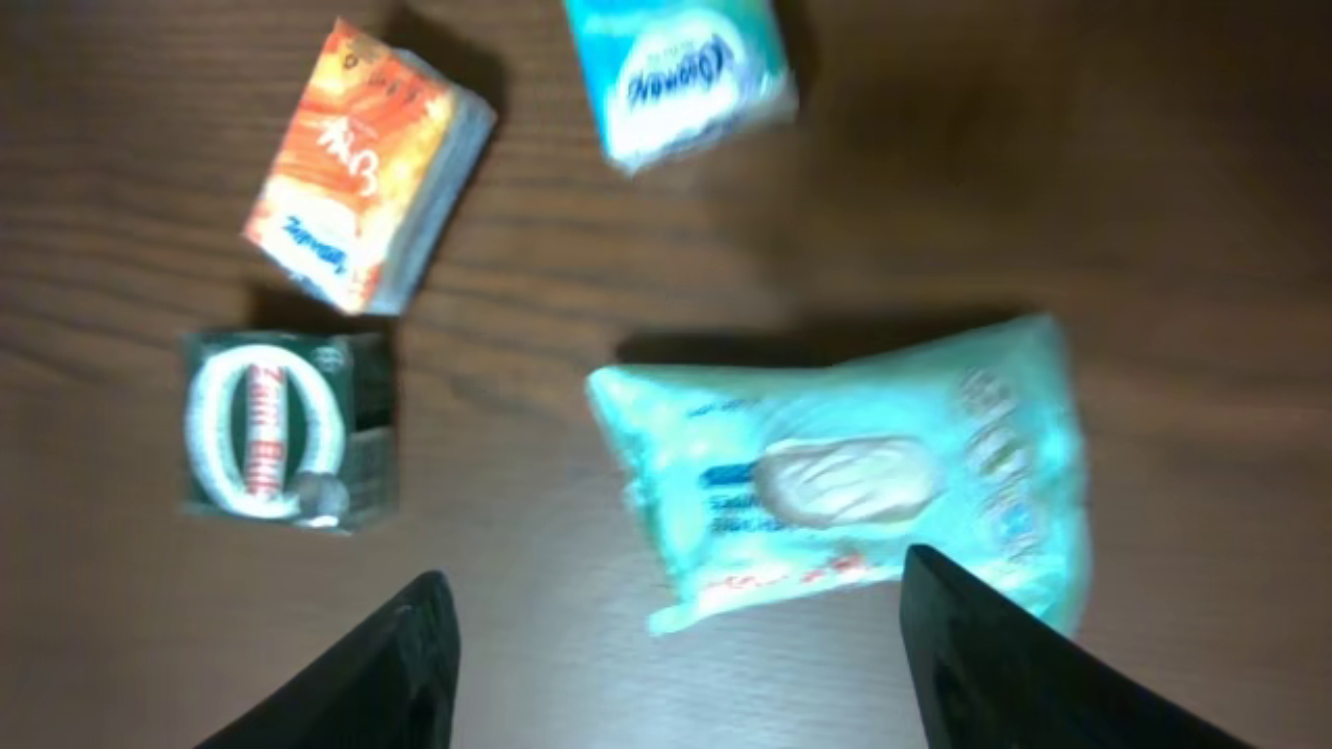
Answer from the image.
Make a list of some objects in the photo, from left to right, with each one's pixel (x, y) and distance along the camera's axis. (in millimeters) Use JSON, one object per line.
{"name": "dark green box", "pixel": [282, 427], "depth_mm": 213}
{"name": "orange and white box", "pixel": [377, 150], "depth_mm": 192}
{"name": "light blue packet", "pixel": [662, 78], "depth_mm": 171}
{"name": "light blue packet", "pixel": [750, 485], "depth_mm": 171}

